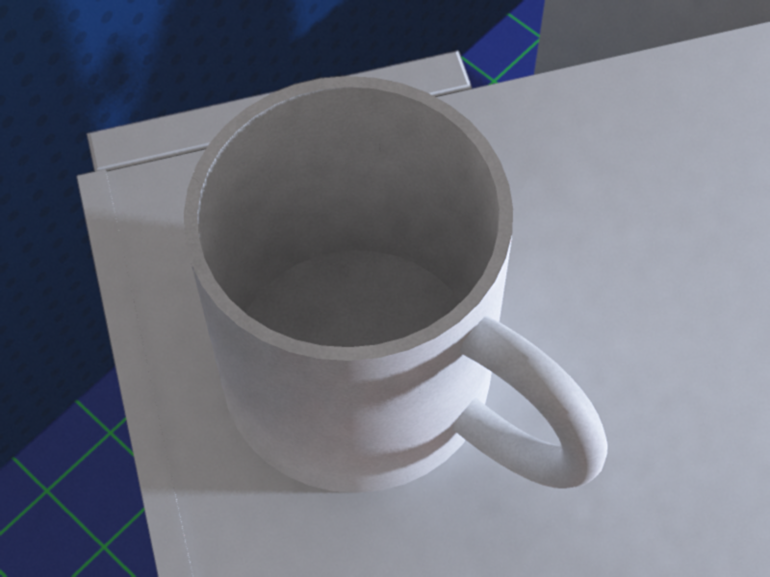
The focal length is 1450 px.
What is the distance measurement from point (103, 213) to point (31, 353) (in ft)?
2.224

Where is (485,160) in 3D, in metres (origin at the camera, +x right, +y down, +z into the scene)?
(0.022, -0.028, 0.319)

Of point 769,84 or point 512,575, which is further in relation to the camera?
point 769,84

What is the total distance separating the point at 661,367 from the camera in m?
0.383

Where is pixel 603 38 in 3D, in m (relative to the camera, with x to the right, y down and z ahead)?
(0.083, -0.095, 0.554)

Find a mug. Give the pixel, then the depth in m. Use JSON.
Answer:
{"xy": [365, 263], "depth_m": 0.393}

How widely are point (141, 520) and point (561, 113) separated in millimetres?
432

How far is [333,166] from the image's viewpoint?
0.357 metres

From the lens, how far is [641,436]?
1.228ft

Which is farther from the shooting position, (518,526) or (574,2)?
(574,2)

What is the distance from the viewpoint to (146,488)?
36.8 cm

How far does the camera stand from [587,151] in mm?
415

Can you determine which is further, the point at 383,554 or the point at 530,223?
the point at 530,223

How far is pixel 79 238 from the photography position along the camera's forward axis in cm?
100.6

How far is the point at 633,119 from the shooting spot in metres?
0.420

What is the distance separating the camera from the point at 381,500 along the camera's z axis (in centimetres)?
36.7

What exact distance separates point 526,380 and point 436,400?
3.0cm

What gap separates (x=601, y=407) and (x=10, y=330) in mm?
709
